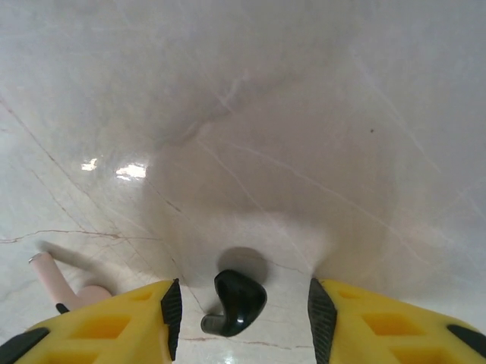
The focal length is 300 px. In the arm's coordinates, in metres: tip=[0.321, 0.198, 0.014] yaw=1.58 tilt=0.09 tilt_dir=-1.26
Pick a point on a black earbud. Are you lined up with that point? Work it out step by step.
Black earbud: pixel (235, 303)
Going straight down, the gripper lands at: (244, 295)
Offset right in the picture: about -0.002 m
Offset up in the picture: about 0.002 m
Picture right, in the arm's axes = (cos(yaw), sin(yaw)) = (cos(1.58), sin(1.58)) = (-0.009, 1.000)
Picture up, in the arm's axes = (-sin(yaw), cos(yaw)) = (-1.000, -0.009)
Move = offset right * picture right + offset up * picture up = -0.002 * (-0.009, 1.000) + 0.002 * (-1.000, -0.009) = (-0.002, -0.002) m
Target = tip + move = (0.321, 0.198) + (-0.002, -0.002) = (0.319, 0.196) m
Length of the move = sqrt((-0.002)^2 + (-0.002)^2) = 0.003 m
Lined up (within 0.02 m)? 0.003 < 0.02, so yes
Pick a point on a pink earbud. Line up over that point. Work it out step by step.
Pink earbud: pixel (58, 284)
Going straight down, the gripper lands at: (244, 295)
Offset right in the picture: about -0.059 m
Offset up in the picture: about 0.003 m
Picture right, in the arm's axes = (cos(yaw), sin(yaw)) = (cos(1.58), sin(1.58)) = (-0.009, 1.000)
Picture up, in the arm's axes = (-sin(yaw), cos(yaw)) = (-1.000, -0.009)
Move = offset right * picture right + offset up * picture up = -0.059 * (-0.009, 1.000) + 0.003 * (-1.000, -0.009) = (-0.002, -0.059) m
Target = tip + move = (0.321, 0.198) + (-0.002, -0.059) = (0.319, 0.139) m
Length of the move = sqrt((-0.002)^2 + (-0.059)^2) = 0.059 m
Already lined up (within 0.02 m)? 0.059 >= 0.02, so no
